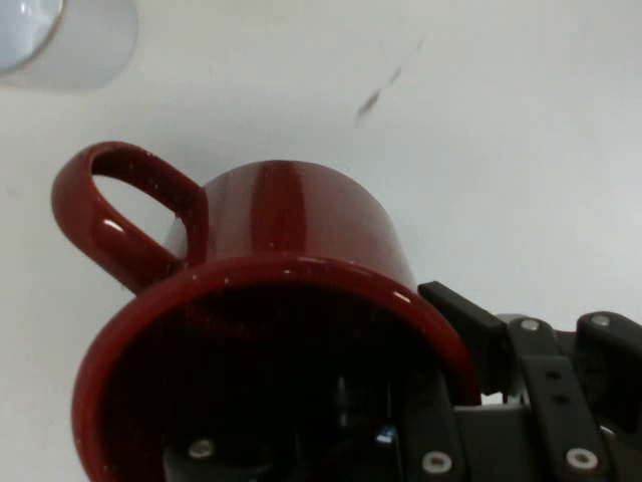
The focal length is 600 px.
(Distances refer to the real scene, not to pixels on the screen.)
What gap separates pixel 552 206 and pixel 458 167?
62mm

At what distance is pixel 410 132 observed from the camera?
397 mm

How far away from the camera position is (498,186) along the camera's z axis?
15.31 inches

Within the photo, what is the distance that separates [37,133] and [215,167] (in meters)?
0.135

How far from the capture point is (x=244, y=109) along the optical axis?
415mm

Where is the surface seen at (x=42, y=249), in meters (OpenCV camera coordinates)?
(-0.202, 0.007, 0.444)

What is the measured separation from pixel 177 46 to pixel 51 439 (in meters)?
0.300

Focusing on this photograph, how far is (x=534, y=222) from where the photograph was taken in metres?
0.386

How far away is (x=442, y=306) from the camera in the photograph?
0.540 feet

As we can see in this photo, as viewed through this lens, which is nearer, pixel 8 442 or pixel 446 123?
pixel 446 123

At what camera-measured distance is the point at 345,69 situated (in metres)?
0.402

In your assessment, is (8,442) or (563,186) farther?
(8,442)

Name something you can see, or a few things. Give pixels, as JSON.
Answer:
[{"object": "red mug", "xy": [292, 282]}, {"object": "handle", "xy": [115, 211]}]

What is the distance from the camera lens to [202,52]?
0.418 meters

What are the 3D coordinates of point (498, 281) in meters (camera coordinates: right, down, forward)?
(0.114, 0.027, 0.392)

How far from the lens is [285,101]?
41.0 cm

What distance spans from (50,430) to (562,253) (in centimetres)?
38.2
